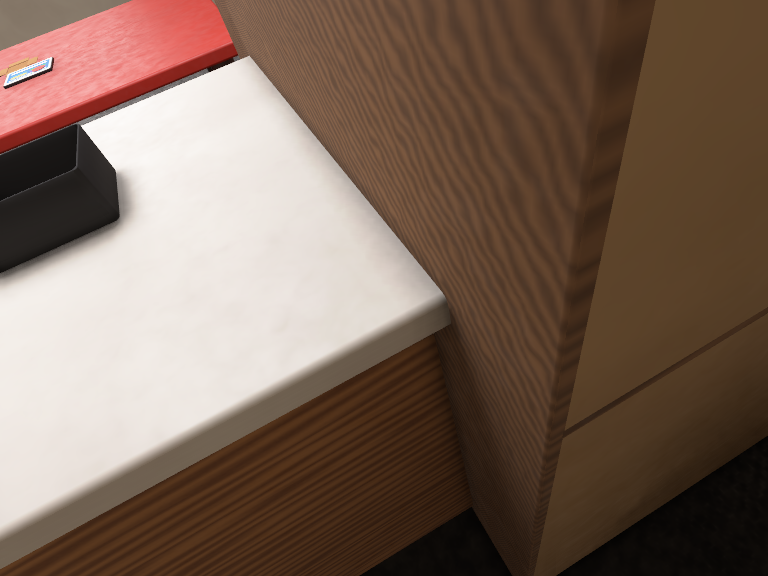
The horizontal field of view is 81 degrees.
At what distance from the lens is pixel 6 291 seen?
603 millimetres

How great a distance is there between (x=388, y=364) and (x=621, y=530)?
907mm

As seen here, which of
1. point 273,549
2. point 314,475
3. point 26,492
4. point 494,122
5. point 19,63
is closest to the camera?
point 494,122

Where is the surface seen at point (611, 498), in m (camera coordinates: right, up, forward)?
(0.353, -0.326, 0.701)

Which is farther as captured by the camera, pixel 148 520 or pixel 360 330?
pixel 148 520

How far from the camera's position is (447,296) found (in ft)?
1.422

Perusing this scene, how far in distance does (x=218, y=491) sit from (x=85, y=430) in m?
0.220

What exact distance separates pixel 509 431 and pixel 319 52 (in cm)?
42.1

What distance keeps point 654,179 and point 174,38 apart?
2.329 metres

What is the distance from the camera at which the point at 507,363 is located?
14.32 inches

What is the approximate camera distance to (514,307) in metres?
0.296

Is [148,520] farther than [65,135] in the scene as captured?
No

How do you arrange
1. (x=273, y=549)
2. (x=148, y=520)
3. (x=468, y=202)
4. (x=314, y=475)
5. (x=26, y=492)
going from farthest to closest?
(x=273, y=549) → (x=314, y=475) → (x=148, y=520) → (x=26, y=492) → (x=468, y=202)

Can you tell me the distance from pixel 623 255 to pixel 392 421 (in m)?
0.517

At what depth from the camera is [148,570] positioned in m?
0.644

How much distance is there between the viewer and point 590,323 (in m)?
0.256

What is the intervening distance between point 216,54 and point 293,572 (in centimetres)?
182.3

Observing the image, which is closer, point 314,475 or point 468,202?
point 468,202

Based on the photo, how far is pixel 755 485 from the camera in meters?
1.126

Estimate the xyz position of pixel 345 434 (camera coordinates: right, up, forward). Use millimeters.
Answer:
(-55, -208, 643)

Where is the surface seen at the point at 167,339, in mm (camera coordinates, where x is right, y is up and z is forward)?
(-231, -55, 482)

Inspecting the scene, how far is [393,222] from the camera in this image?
49.2 centimetres

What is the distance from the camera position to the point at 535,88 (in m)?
0.174
